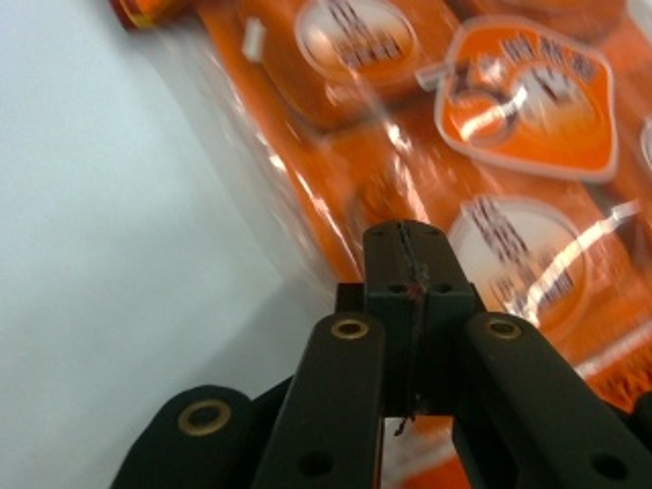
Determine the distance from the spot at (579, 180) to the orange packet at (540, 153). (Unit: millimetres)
12 millimetres
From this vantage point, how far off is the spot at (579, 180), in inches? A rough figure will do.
4 inches
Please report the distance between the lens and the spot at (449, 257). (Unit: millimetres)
83 millimetres
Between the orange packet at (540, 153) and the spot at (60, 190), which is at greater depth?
the spot at (60, 190)
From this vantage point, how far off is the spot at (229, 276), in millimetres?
122 millimetres
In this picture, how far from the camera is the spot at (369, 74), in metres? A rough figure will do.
0.11 metres
